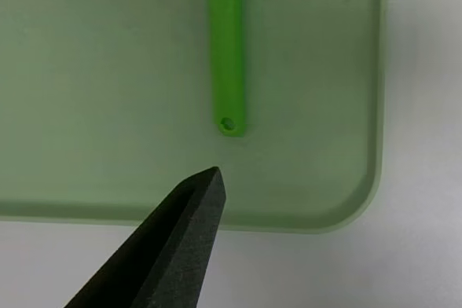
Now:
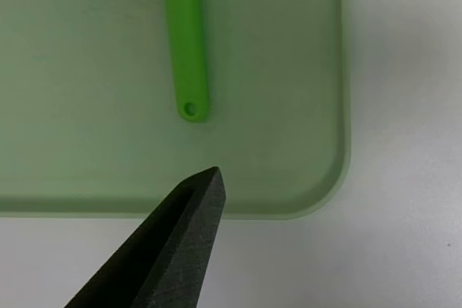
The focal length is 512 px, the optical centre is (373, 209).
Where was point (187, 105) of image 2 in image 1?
[224, 120]
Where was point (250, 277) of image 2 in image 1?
[275, 285]
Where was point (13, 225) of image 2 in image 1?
[46, 226]
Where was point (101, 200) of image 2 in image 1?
[134, 206]
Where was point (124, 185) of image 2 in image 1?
[157, 192]
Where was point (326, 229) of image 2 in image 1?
[351, 240]
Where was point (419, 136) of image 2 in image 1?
[445, 156]
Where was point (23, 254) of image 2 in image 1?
[54, 255]
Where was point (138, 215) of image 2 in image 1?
hidden
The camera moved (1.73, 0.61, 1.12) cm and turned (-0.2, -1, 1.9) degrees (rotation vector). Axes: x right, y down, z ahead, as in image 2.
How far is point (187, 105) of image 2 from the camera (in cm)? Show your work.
In image 1: (224, 120)
Lens distortion: small
With the camera's turn undone = (224, 120) rotated by (0.2, 1, -1.9) degrees = (231, 123)
Shift in x = 231 - 187 = 44 px
Pixels from centre = 231 - 373 = -142 px
Depth = (focal length · move right - pixels from centre · move ahead) / shift = (512 · 1.73 - (-142) · 1.12) / 44 = (885.76 - (-159.04)) / 44 = 1044.8 / 44 = 23.7 cm
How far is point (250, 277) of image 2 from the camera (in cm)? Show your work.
In image 1: (275, 285)
Lens distortion: small
With the camera's turn undone = (275, 285) rotated by (0.2, 1, -1.9) degrees = (287, 286)
Shift in x = 287 - 250 = 37 px
Pixels from centre = 287 - 373 = -86 px
Depth = (focal length · move right - pixels from centre · move ahead) / shift = (512 · 1.73 - (-86) · 1.12) / 37 = (885.76 - (-96.32)) / 37 = 982.08 / 37 = 26.5 cm
